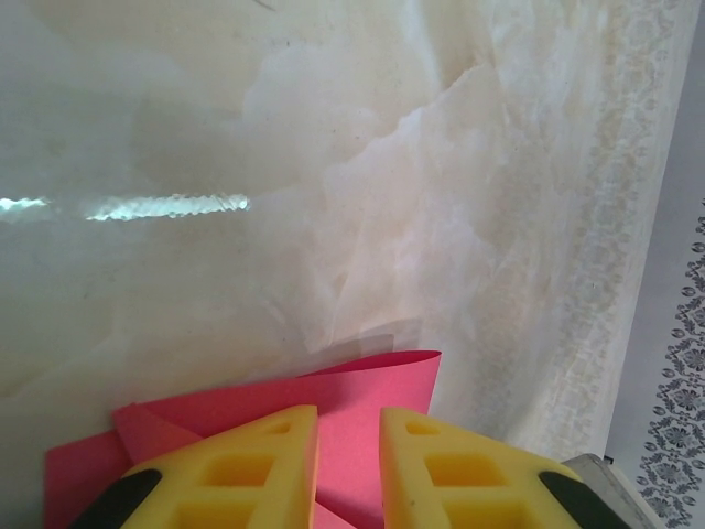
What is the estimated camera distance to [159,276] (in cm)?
6.6

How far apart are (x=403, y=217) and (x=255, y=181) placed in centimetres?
4.8

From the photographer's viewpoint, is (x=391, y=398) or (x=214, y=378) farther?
(x=391, y=398)

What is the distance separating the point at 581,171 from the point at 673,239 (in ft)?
1.509

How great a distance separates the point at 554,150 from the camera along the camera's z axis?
190 millimetres

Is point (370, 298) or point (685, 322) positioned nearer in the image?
point (370, 298)

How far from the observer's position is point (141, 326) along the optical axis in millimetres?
65

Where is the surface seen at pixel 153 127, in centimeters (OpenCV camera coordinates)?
(-2.7, -2.0, 6.1)

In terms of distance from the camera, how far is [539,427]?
270 mm

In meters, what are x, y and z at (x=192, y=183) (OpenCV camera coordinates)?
(-0.024, -0.013, 0.067)

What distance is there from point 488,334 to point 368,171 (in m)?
0.104

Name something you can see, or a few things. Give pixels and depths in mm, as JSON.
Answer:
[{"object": "desk", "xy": [331, 165], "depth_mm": 89}]

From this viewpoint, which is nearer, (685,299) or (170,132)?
(170,132)

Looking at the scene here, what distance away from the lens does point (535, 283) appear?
8.15 inches

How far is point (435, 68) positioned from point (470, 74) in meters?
0.020

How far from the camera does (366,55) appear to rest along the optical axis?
90 millimetres

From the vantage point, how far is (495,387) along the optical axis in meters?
0.191

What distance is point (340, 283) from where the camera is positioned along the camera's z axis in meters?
0.098
